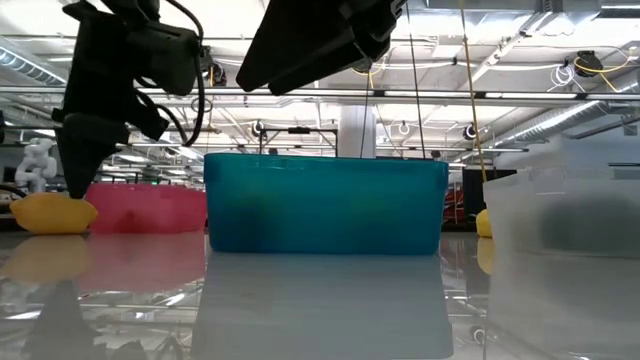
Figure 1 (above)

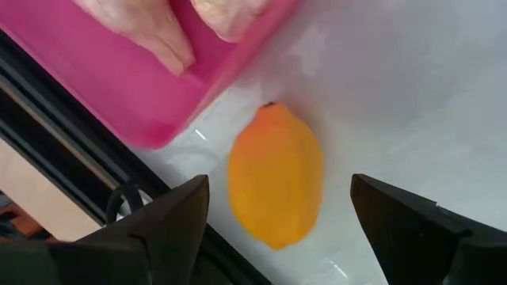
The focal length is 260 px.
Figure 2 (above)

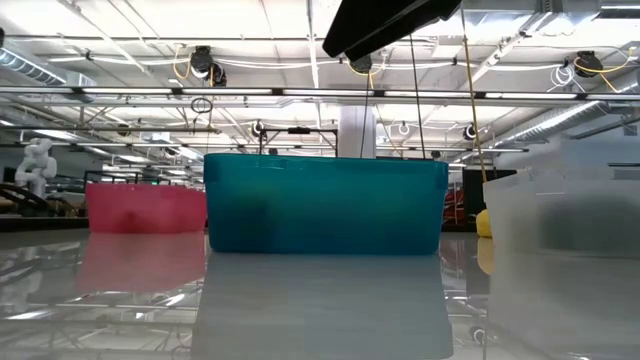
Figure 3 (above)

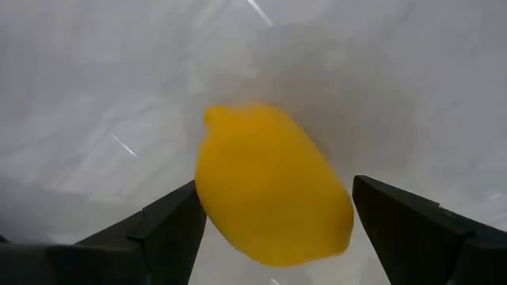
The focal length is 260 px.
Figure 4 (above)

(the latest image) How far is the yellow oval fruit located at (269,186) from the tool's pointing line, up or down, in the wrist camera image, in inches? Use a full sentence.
From the hand camera's perspective, the yellow oval fruit located at (269,186) is offset from the gripper centerline by 0.6 inches up.
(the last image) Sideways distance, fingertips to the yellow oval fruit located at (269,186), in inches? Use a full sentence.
Relative to the jaws, the side-to-side position of the yellow oval fruit located at (269,186) is 0.2 inches left.
